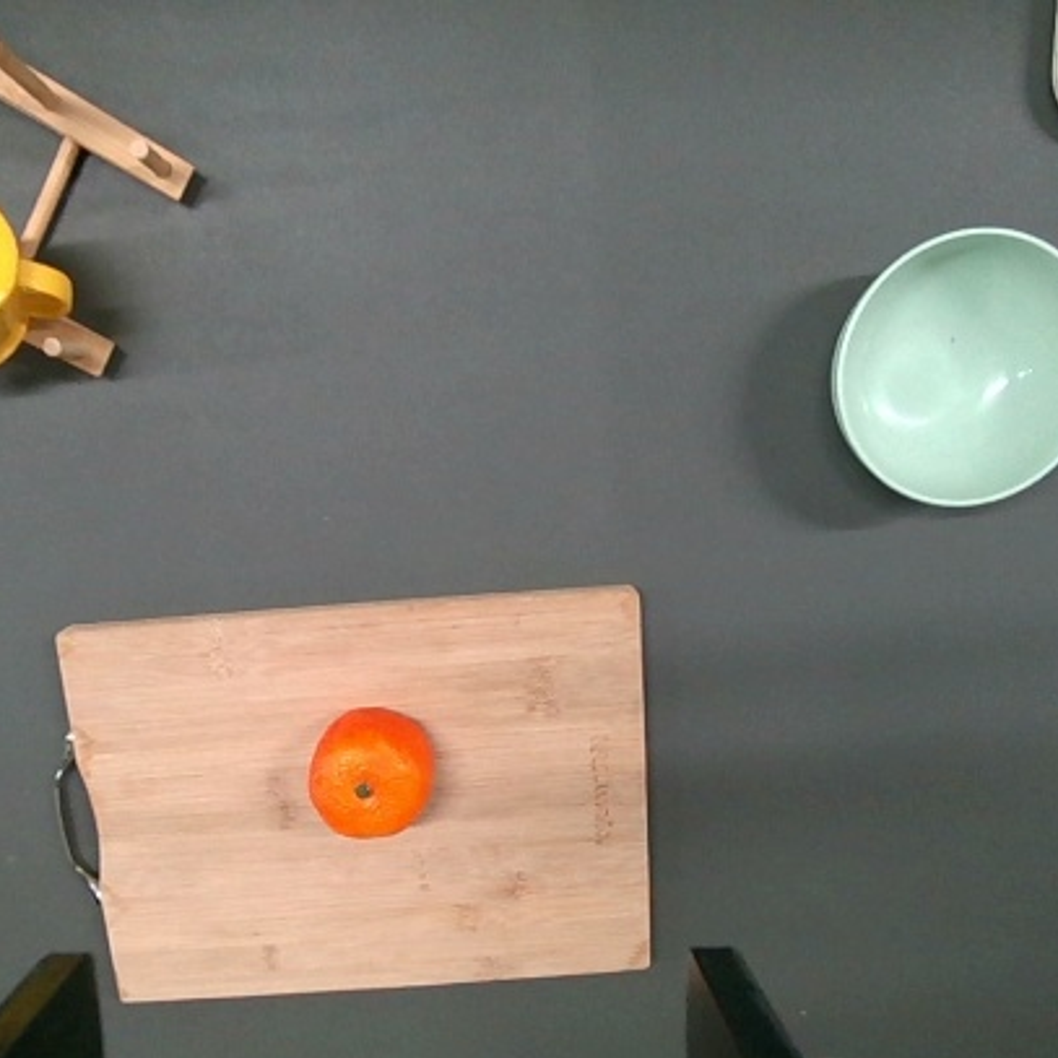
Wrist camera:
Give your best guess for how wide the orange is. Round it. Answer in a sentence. It's about 0.06 m across.
